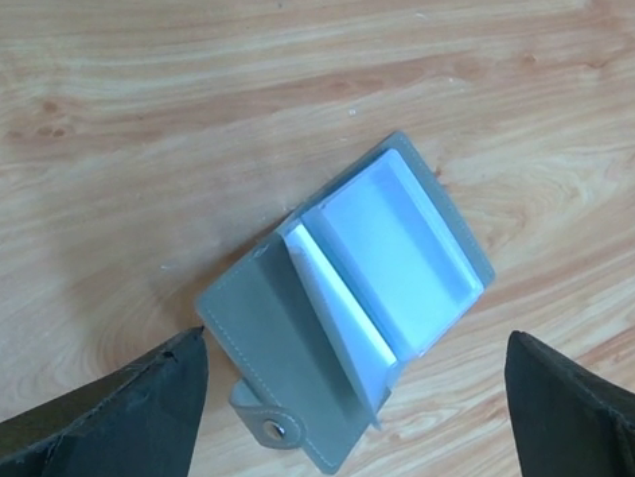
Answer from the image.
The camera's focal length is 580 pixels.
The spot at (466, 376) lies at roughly 332 mm from the camera.
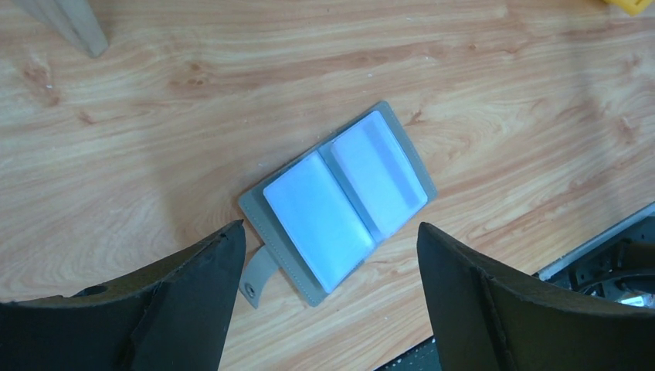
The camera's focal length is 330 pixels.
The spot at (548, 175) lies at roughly 392 mm from the camera.
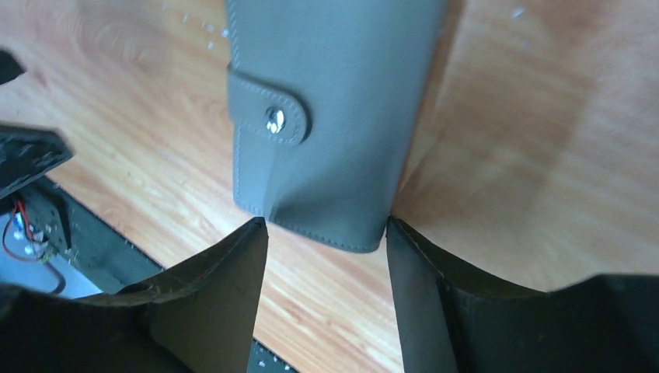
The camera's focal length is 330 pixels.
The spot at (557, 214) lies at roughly 116 mm from the camera.
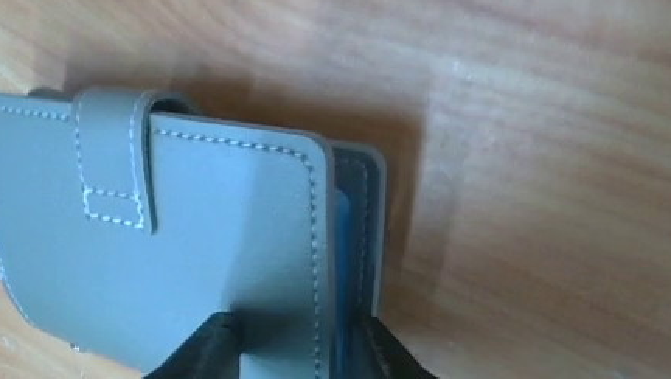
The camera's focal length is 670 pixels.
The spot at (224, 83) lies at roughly 157 mm from the camera.
